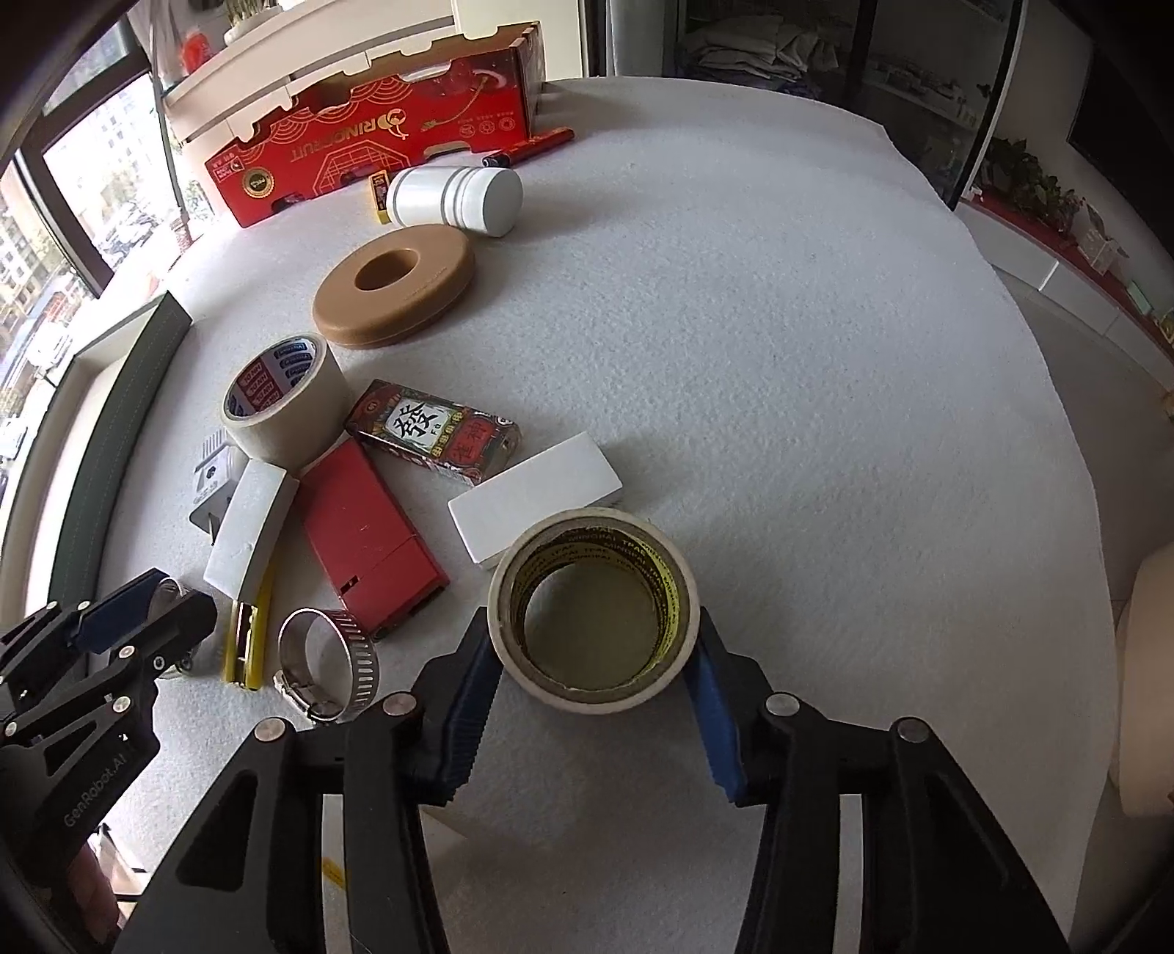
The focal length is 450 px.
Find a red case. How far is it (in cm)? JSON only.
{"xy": [373, 555], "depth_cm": 12.7}
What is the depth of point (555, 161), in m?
0.24
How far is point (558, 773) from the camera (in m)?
0.11
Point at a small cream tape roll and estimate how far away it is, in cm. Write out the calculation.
Location: (605, 534)
Endpoints: (519, 537), (667, 685)
Apparent size = sqrt((667 - 519)^2 + (685 - 537)^2) = 209 px
True size: about 4.6 cm
Distance from the camera = focal length * true size / apparent size = 450 * 4.6 / 209 = 9.9 cm
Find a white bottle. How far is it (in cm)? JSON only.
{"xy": [467, 197], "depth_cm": 17.6}
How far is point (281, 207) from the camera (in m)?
0.27
